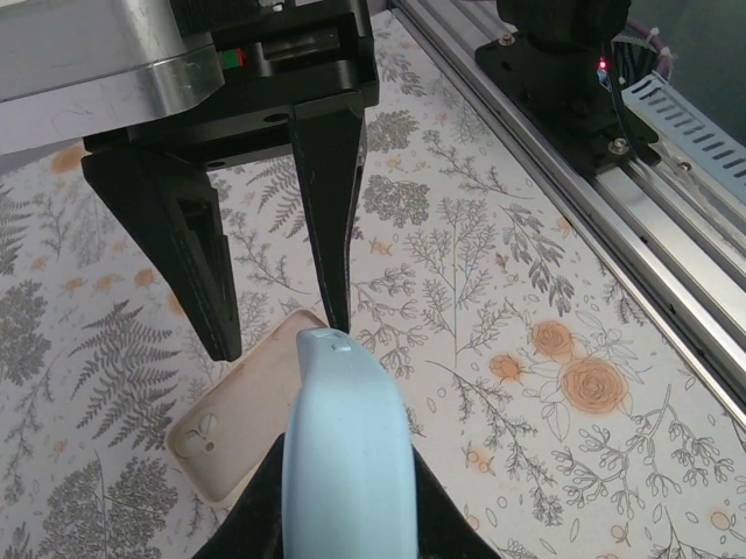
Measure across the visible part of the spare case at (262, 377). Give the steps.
Real span ≈ 15.3 cm
Opposite edges: (191, 479), (310, 311)
Span in pixels = sqrt((310 - 191)^2 + (479 - 311)^2) = 206 px
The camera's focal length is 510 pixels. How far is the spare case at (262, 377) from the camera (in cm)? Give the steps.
Depth = focal length * real span / span in pixels = 510 * 15.3 / 206 = 37.9 cm
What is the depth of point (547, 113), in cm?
45.5
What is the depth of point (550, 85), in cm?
44.0
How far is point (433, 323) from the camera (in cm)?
38.7
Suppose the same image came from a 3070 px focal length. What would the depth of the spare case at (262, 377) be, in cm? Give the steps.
Depth = focal length * real span / span in pixels = 3070 * 15.3 / 206 = 228.0 cm
